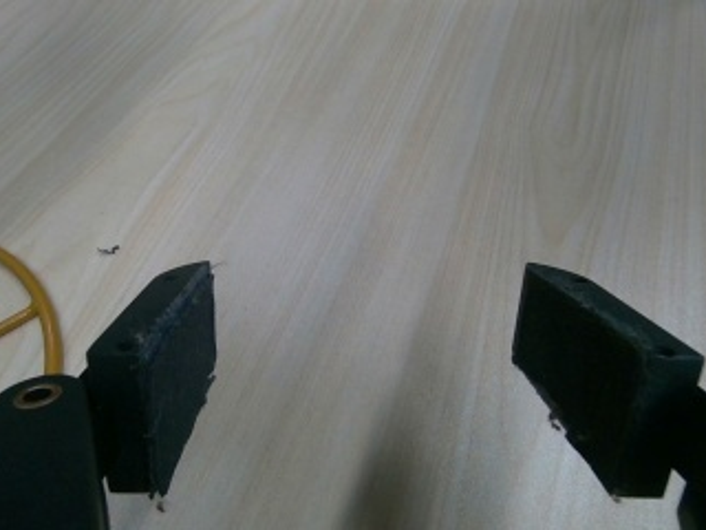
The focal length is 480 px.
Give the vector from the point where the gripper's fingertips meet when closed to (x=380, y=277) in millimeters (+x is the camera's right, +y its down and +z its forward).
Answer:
(6, -2, 59)

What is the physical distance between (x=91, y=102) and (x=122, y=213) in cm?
7.8

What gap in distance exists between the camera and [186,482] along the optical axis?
0.134 m

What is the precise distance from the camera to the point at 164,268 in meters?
0.173

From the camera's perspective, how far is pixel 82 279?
0.170 meters

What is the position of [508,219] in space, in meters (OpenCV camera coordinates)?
(0.059, -0.017, 0.187)

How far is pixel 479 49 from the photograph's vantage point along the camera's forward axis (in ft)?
0.808

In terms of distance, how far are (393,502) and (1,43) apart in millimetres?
308

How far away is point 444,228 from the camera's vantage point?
0.605 feet

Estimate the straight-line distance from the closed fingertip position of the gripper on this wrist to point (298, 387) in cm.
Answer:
5.3

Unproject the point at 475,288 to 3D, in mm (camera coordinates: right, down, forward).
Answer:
(42, 8, 170)

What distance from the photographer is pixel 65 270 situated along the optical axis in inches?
6.79

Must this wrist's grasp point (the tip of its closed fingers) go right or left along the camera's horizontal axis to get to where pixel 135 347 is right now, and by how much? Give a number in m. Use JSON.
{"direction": "left", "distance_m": 0.036}

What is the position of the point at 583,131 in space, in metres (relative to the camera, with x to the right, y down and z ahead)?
(0.100, -0.058, 0.214)

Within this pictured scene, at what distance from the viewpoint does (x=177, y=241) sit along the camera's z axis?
0.180 m

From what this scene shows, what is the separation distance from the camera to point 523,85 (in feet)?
0.757

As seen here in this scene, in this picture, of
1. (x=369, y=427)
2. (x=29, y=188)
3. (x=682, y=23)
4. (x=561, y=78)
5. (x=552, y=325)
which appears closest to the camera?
(x=552, y=325)

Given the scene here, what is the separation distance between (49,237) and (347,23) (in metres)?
0.187

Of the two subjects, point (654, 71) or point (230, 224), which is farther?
point (654, 71)

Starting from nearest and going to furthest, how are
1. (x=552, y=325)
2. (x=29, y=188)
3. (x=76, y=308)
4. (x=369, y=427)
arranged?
(x=552, y=325), (x=369, y=427), (x=76, y=308), (x=29, y=188)

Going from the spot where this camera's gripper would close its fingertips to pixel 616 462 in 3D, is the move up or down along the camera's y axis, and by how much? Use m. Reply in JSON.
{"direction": "down", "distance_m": 0.025}

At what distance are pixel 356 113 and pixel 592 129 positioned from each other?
10.4 centimetres

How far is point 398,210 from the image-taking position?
0.189 meters

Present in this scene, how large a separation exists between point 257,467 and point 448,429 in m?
0.057

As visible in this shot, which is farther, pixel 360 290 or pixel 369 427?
pixel 360 290

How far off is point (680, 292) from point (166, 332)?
171mm

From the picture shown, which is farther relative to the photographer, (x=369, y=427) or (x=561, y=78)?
(x=561, y=78)
